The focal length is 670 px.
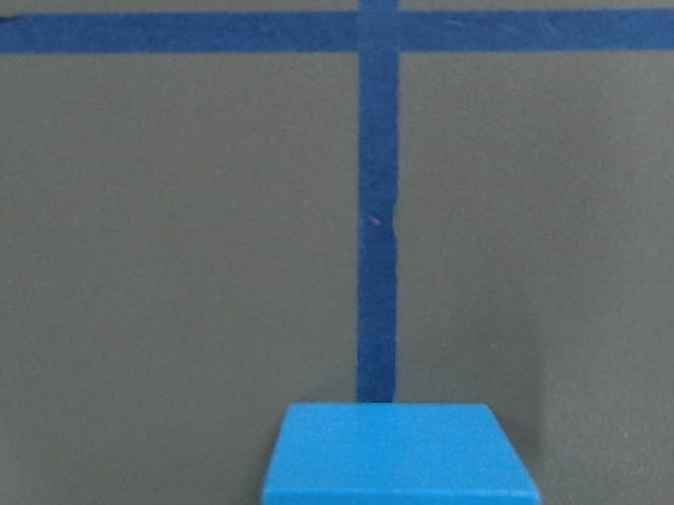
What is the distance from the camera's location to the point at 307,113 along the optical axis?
0.549 feet

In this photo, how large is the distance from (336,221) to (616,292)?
7.2cm

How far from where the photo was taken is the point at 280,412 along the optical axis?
17.5cm

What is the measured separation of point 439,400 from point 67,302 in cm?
9.9

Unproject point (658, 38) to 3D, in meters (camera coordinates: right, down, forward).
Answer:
(0.079, -0.053, 0.163)

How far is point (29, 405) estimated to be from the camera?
0.177 meters

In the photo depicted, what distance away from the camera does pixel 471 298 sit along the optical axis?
0.560 feet

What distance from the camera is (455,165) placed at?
168 mm

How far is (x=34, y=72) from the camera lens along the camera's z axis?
6.62 inches

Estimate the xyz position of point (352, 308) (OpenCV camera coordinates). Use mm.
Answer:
(4, 14, 172)

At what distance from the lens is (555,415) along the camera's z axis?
17.3cm

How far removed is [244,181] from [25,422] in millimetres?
85

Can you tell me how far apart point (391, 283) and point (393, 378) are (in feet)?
0.079

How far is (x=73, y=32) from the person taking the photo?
0.167 meters

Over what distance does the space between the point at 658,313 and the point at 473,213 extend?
2.06 inches

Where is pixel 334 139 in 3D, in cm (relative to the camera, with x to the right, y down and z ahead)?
(-0.1, -2.8, 16.8)

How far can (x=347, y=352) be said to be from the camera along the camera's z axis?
17.3cm

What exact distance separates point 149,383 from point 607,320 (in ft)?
0.385
